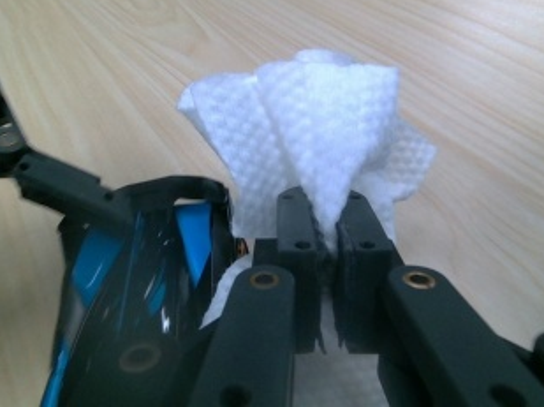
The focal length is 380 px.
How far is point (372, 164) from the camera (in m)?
0.10
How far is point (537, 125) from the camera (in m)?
0.17
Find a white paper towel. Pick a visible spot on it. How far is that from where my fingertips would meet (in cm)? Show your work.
Where the fingertips would meet: at (314, 224), depth ≈ 11.2 cm
White paper towel: at (300, 122), depth ≈ 9.5 cm
Forward = object depth - fingertip depth = 9.5 - 11.2 = -1.7 cm
Right of the fingertips ≈ -0.5 cm
Down from the fingertips ≈ -2.7 cm
Distance = sqrt(forward^2 + right^2 + down^2) = sqrt((-1.7)^2 + (-0.5)^2 + (-2.7)^2) = 3.2 cm
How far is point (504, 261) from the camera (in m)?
0.14
